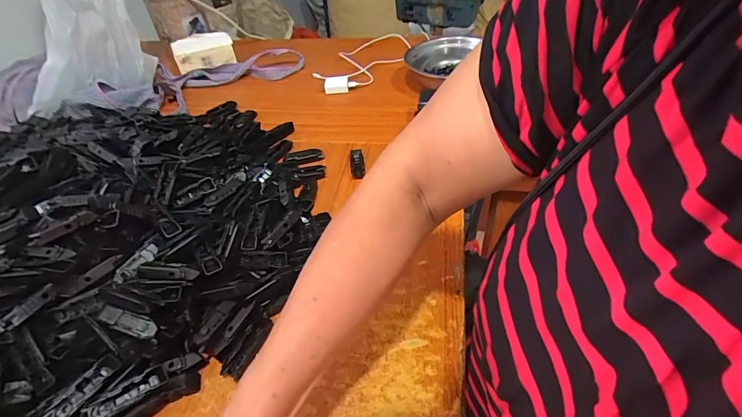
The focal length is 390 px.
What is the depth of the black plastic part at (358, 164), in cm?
60.7
